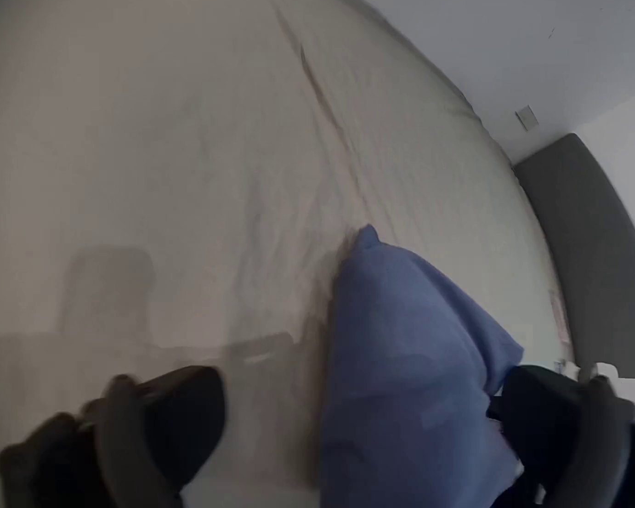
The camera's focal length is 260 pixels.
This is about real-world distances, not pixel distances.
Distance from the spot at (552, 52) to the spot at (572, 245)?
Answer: around 102.0cm
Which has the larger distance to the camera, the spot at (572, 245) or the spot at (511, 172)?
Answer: the spot at (511, 172)
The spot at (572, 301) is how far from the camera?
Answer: around 76.0cm
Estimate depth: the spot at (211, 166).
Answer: around 14.8cm
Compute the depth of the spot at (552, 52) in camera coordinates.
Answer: around 64.5cm
